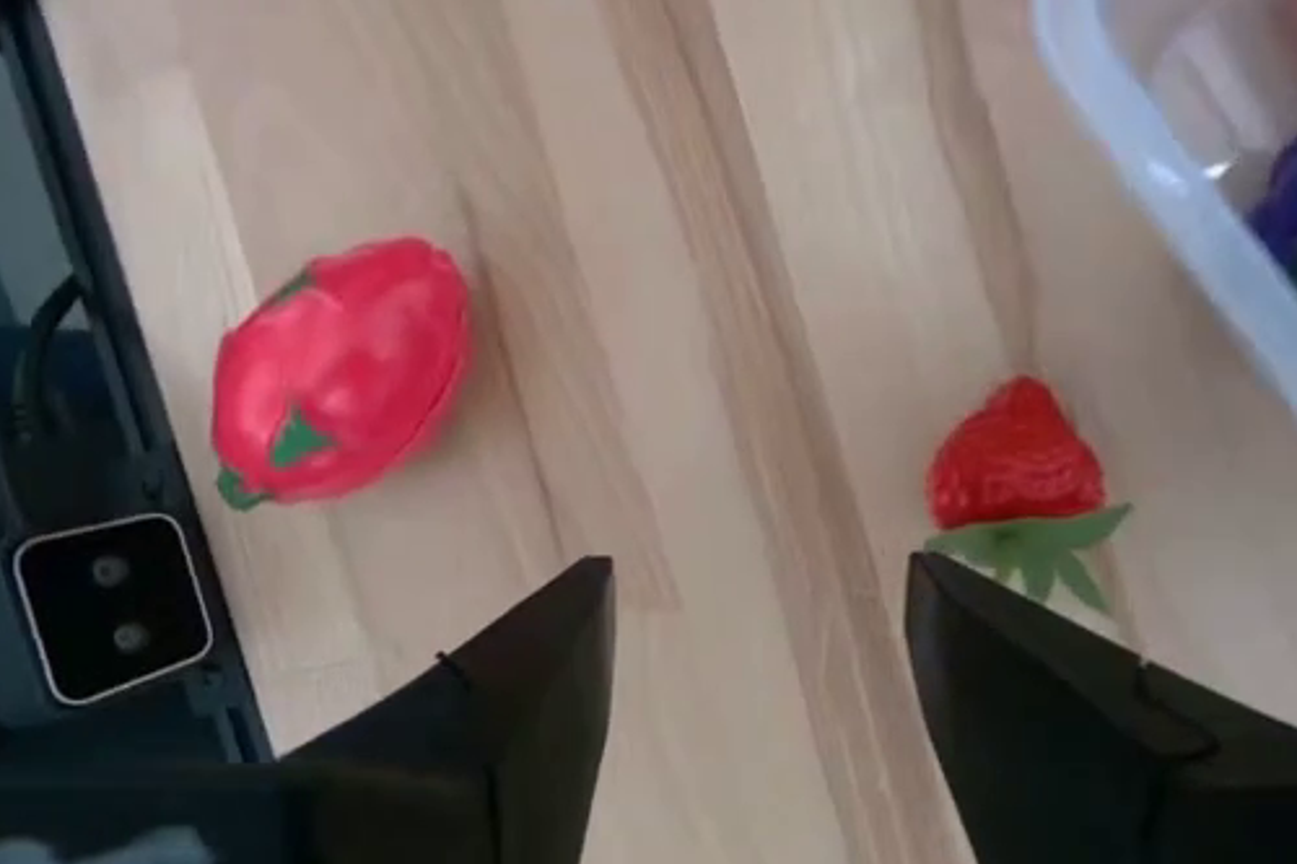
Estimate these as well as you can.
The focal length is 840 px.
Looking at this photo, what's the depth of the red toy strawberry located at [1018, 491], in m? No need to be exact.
0.15 m
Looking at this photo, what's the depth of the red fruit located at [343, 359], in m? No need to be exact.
0.17 m
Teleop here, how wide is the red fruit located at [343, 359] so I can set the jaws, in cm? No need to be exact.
5 cm
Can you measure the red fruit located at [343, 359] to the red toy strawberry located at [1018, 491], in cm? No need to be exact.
13 cm
